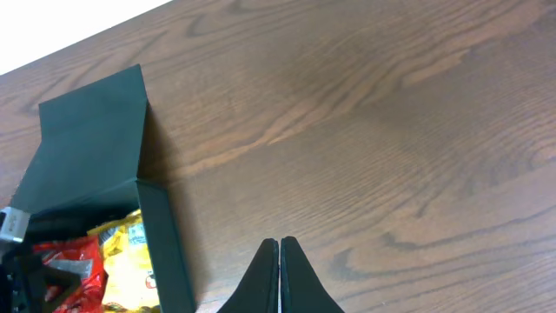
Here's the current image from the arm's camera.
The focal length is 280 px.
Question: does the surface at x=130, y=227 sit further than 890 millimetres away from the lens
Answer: No.

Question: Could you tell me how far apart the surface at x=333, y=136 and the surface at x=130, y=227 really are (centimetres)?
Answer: Around 31.4 centimetres.

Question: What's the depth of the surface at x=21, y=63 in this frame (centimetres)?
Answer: The camera is 55.8 centimetres from the surface at x=21, y=63.

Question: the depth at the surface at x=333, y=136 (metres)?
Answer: Somewhere near 0.422 metres.

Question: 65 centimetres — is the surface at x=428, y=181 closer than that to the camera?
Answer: Yes.

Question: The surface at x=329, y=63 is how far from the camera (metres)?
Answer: About 0.456 metres.

